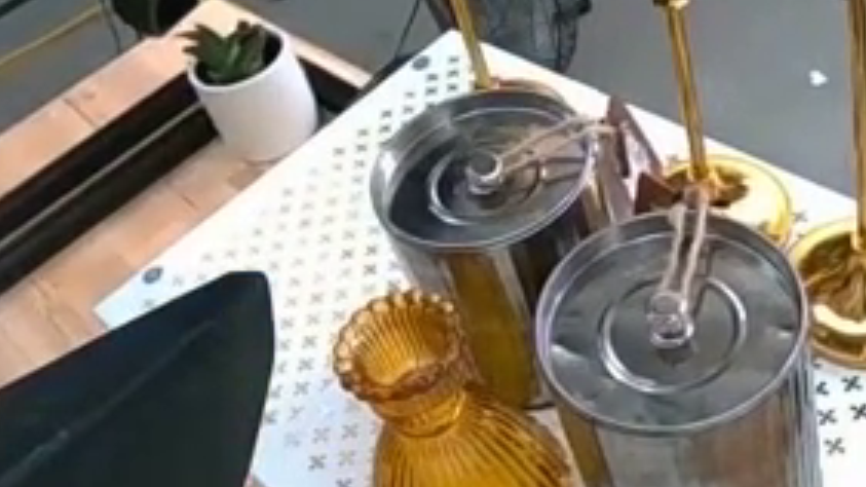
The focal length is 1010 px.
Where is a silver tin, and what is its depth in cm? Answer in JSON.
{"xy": [691, 426], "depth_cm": 25.1}
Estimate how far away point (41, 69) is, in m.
2.688
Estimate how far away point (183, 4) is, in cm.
38.5
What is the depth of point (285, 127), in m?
0.742
